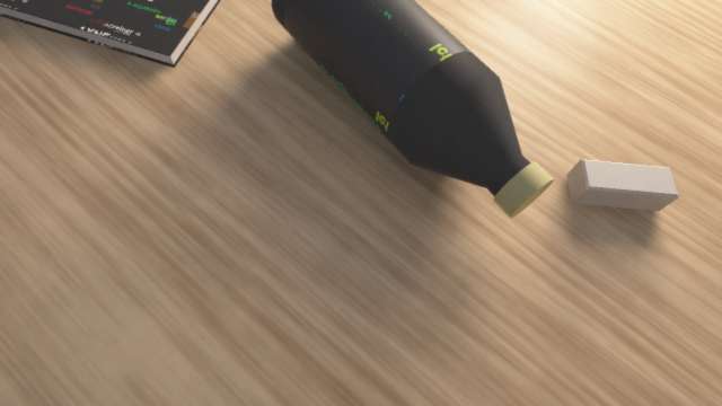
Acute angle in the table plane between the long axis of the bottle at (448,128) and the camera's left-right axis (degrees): 52
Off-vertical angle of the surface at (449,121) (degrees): 43
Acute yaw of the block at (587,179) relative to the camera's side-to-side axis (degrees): 3
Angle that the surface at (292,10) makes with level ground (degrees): 73
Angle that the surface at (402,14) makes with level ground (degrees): 3
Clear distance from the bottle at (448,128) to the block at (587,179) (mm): 34
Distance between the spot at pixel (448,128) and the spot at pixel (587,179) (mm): 98
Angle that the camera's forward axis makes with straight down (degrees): 28
